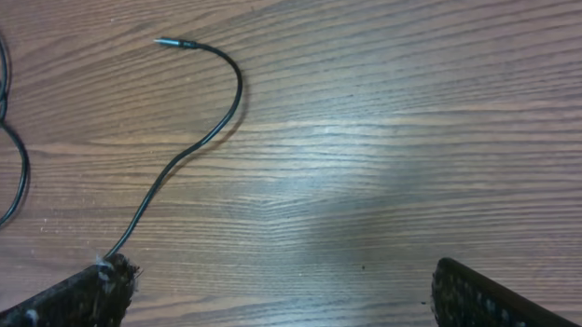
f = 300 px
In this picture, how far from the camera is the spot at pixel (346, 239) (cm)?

27.1 centimetres

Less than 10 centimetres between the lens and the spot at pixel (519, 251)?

no

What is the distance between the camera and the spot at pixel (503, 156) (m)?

0.251 metres

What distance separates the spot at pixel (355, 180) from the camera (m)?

0.272 metres

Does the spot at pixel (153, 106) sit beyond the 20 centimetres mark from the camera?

yes

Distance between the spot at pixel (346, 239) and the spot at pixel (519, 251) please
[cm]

13.9 centimetres

